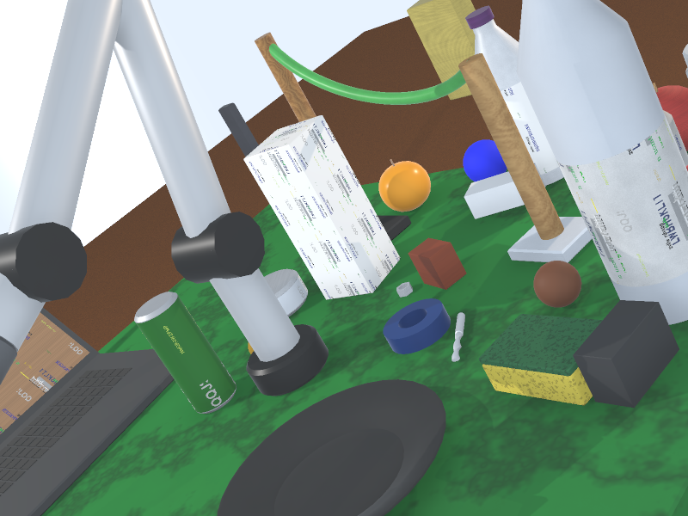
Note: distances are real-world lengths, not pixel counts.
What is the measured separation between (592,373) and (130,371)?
70.6cm

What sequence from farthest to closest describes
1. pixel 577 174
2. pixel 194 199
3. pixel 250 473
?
pixel 194 199, pixel 250 473, pixel 577 174

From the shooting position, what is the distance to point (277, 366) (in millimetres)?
979

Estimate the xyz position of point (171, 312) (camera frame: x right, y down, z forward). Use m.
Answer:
(-0.181, 0.057, 1.000)

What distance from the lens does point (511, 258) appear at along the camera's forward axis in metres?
0.999

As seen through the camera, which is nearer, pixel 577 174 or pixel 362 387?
pixel 577 174

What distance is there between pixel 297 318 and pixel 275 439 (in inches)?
11.13

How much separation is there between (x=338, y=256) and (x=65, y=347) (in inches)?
18.88

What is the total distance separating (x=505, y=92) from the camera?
108.4cm

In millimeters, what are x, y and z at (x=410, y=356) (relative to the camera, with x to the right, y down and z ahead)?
(65, 96, 933)

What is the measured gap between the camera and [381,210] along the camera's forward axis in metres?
1.334

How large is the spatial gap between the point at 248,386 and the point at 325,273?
166 millimetres

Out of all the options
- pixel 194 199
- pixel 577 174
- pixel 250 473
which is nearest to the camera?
pixel 577 174

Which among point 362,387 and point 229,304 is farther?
point 229,304

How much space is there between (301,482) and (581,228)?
37.8 cm

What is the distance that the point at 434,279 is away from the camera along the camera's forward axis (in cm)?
102.7

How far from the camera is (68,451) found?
1.114 meters

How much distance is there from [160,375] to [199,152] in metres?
0.355

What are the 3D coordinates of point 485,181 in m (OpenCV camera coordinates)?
(0.170, -0.091, 1.142)

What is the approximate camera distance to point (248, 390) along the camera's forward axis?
1.046 metres

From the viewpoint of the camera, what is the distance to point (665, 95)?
0.994 meters

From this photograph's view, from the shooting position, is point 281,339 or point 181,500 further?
point 281,339

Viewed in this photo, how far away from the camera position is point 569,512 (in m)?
0.641
